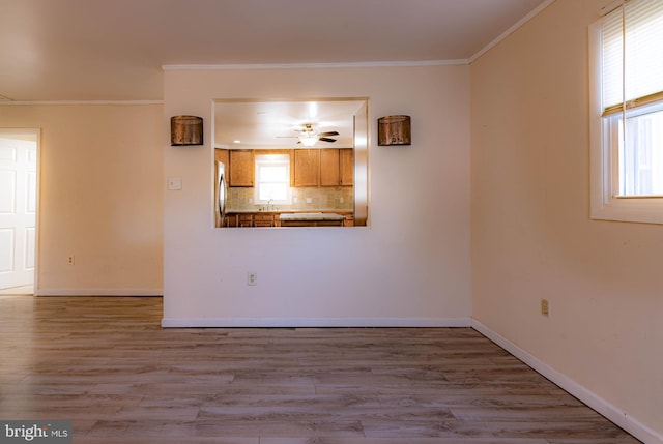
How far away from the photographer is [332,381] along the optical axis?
2.28 m

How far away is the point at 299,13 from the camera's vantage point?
2.48m

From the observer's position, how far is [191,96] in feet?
11.1

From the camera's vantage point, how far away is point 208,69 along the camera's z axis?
3365 mm

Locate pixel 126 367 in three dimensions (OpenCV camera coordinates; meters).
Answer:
(-1.38, 0.98, 2.49)

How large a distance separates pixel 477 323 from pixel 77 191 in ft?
15.6

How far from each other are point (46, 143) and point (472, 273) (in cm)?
512

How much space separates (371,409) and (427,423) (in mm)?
294

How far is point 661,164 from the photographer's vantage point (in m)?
1.66

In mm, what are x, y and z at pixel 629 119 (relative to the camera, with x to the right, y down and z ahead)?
(1438, -495, 1786)

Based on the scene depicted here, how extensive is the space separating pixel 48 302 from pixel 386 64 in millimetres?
4486

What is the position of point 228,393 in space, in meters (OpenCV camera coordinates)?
(-0.59, 0.99, 2.12)

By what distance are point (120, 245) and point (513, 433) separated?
14.8ft

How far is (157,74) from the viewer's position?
11.8 feet

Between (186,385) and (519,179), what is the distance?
8.49ft

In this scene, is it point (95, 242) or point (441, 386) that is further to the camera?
point (95, 242)

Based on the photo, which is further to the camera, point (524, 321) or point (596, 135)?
point (524, 321)

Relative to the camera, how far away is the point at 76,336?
3109mm

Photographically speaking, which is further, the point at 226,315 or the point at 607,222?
the point at 226,315

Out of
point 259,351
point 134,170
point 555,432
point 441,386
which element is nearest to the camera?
point 555,432

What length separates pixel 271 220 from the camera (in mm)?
7590

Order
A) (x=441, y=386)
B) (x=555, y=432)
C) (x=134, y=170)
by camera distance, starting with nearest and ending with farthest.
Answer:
(x=555, y=432)
(x=441, y=386)
(x=134, y=170)

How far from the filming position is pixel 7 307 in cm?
403
